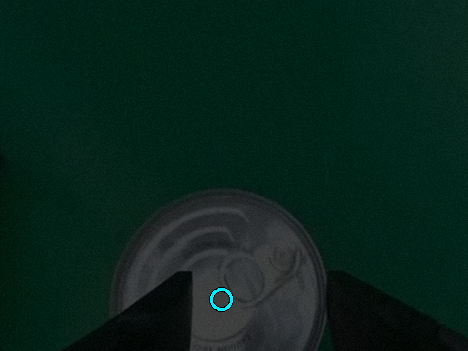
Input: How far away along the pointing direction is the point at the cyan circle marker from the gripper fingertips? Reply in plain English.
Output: Looks like 3.4 centimeters.
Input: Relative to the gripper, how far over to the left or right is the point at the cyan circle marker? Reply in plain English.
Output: Should be 1.2 centimeters to the left.
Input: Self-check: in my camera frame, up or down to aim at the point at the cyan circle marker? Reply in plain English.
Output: Move the hand down.
